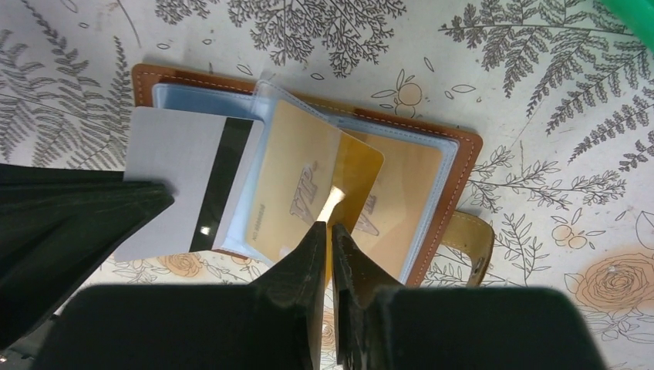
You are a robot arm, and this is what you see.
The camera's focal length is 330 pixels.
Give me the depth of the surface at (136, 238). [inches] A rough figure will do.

Its depth is about 6 in.

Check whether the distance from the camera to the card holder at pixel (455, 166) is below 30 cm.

Yes

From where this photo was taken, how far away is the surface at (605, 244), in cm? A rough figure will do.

It's about 17 cm away.

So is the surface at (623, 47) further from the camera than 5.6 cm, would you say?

Yes

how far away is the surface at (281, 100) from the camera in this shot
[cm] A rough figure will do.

The camera is 15 cm from the surface at (281, 100).

